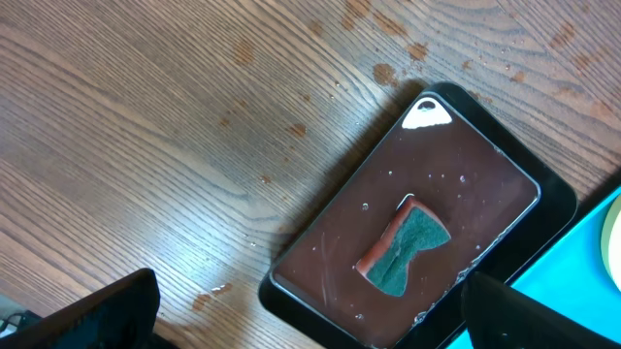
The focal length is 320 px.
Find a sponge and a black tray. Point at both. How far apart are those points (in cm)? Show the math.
Sponge: pixel (414, 233), depth ≈ 30.6 cm
Black tray: pixel (544, 221), depth ≈ 30.5 cm
Difference across the image ≈ 12.8 cm
Depth difference = 30.6 - 30.5 = 0.1 cm
Distance = sqrt(difference across the image^2 + depth difference^2) = sqrt(12.8^2 + 0.1^2) = 12.8 cm
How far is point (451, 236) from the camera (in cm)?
33.1
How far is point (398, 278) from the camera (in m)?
0.320
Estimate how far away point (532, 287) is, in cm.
34.7
